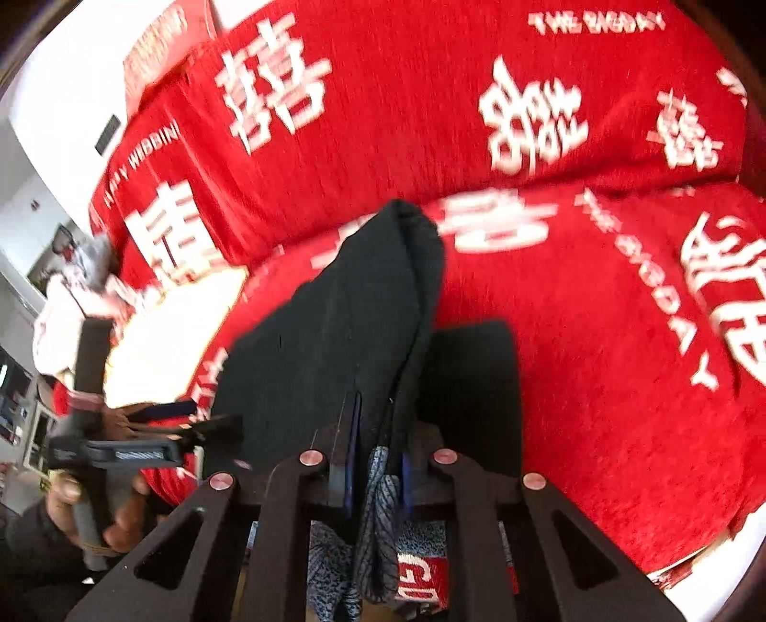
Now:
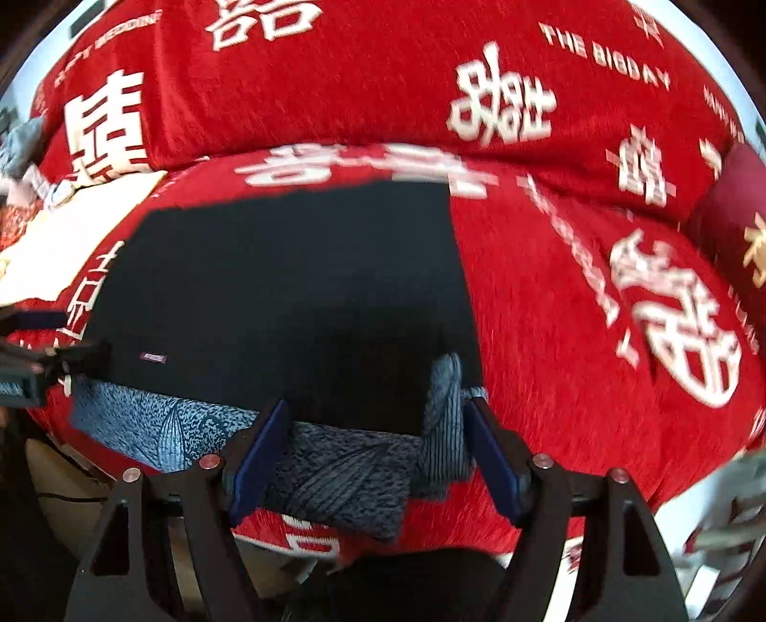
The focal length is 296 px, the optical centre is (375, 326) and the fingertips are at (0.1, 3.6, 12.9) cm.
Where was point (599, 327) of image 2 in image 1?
[673, 361]
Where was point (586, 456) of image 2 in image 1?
[658, 502]
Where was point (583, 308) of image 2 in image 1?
[657, 344]
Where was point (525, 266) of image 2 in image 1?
[595, 314]
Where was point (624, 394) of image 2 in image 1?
[702, 426]
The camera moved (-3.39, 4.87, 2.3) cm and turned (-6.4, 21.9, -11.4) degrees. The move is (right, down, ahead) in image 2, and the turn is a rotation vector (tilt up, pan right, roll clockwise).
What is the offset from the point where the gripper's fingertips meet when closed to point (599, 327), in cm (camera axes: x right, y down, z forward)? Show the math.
Same point in image 1: (673, 361)
Lens distortion: too large to triangulate
Depth ≈ 21.1 cm
Right of the camera ≈ 20.2 cm
Down from the camera ≈ 0.0 cm
From the fingertips = (right, down, depth) - fingertips = (20.2, 0.0, 21.1) - (0.1, 3.6, 12.9) = (20.1, -3.6, 8.2) cm
Would closing now pinch that exact spot? no
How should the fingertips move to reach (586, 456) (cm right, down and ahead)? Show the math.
Same point in image 1: (658, 502)
Lens distortion: too large to triangulate
Depth ≈ 16.0 cm
Right of the camera ≈ 15.5 cm
Down from the camera ≈ 9.6 cm
From the fingertips = (right, down, depth) - fingertips = (15.5, 9.6, 16.0) - (0.1, 3.6, 12.9) = (15.4, 6.0, 3.1) cm
Would closing now pinch that exact spot? no
